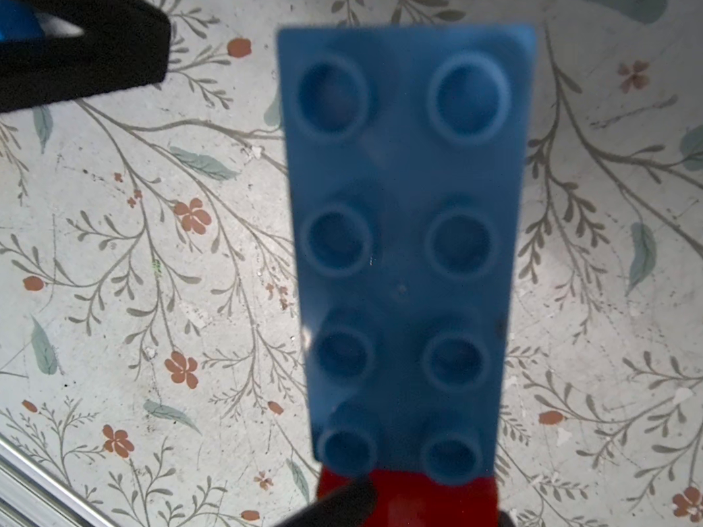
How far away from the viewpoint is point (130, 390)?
239mm

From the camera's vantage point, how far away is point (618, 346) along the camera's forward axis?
172 mm

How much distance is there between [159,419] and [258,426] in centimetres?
5.3

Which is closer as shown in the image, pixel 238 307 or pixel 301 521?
pixel 301 521

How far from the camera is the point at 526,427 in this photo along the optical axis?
0.193m

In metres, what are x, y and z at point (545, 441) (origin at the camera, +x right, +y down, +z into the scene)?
(0.091, 0.078, 0.193)

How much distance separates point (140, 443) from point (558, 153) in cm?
24.4

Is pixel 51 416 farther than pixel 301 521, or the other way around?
pixel 51 416

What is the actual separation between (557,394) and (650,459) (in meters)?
0.054

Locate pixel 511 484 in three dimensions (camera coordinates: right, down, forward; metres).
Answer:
(0.079, 0.101, 0.204)

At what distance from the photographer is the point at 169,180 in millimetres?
199

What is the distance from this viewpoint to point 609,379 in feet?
0.581

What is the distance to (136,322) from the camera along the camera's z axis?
0.738ft

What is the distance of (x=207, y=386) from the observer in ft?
0.746

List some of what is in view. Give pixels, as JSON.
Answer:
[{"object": "long blue brick", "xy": [402, 238]}]

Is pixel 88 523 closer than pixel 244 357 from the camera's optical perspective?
No

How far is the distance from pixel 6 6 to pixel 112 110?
4.2cm

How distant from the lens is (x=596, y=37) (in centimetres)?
14.4
